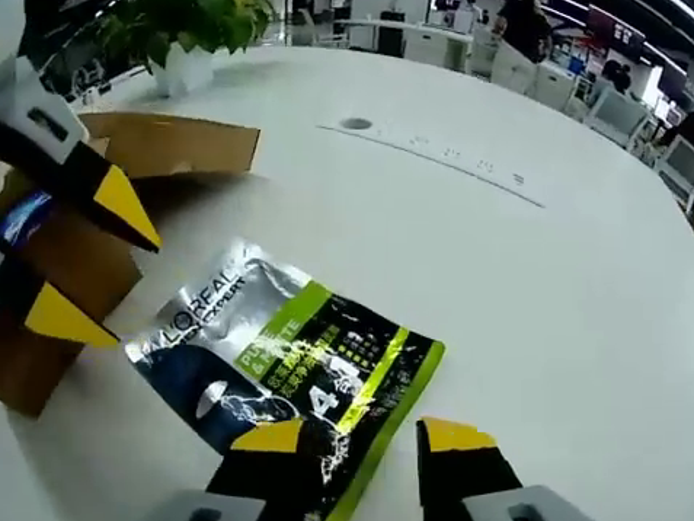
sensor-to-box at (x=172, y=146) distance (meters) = 0.17
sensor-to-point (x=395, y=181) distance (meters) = 0.28
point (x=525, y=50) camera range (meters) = 1.66
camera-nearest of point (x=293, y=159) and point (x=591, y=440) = point (x=591, y=440)
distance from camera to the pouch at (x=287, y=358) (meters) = 0.16
